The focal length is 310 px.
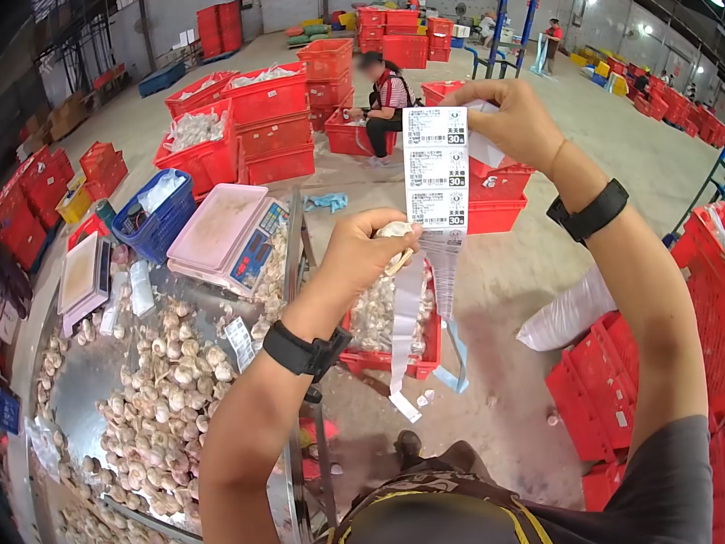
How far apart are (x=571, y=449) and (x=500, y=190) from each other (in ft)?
5.197

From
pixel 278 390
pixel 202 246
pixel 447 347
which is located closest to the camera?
pixel 278 390

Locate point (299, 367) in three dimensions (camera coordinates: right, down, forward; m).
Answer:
(-0.056, 0.083, 0.255)

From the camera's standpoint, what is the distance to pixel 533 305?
174.1cm

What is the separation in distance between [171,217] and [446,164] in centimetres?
103.4

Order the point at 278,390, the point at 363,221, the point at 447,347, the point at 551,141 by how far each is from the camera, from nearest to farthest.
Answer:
the point at 551,141, the point at 278,390, the point at 363,221, the point at 447,347

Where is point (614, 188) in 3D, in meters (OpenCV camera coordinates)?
(0.211, -0.072, 0.187)

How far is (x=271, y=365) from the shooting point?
0.255m

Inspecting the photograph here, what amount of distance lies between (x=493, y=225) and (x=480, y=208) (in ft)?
0.698

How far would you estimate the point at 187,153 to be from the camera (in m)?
1.281

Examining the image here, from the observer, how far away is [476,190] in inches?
67.20

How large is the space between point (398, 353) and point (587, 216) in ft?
2.787

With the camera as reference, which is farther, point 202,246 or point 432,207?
point 202,246

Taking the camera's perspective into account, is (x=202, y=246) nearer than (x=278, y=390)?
No

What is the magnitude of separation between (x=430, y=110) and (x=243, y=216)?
2.507 ft

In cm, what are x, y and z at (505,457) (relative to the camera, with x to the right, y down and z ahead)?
(64.3, 88.8, 114.1)

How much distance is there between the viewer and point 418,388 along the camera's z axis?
4.660 ft

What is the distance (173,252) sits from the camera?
0.811 metres

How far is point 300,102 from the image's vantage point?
6.651 feet

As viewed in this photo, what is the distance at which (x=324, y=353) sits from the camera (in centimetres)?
27.7

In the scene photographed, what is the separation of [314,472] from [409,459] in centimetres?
44.8

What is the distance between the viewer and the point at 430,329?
1.452 meters
